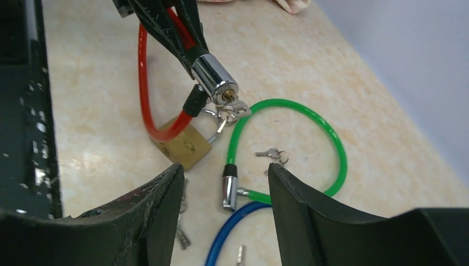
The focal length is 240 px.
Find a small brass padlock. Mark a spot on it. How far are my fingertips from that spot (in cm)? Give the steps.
Where the fingertips would meet: at (228, 167), depth ≈ 14.9 cm
Small brass padlock: at (186, 149), depth ≈ 30.4 cm
Forward = object depth − fingertip depth = 30.4 − 14.9 = 15.5 cm
Right of the fingertips ≈ -5.7 cm
Down from the fingertips ≈ -0.2 cm
Straight-line distance = √(forward² + right² + down²) = √(15.5² + (-5.7)² + (-0.2)²) = 16.5 cm
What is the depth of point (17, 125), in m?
0.263
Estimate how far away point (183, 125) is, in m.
0.224
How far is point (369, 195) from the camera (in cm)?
39.7
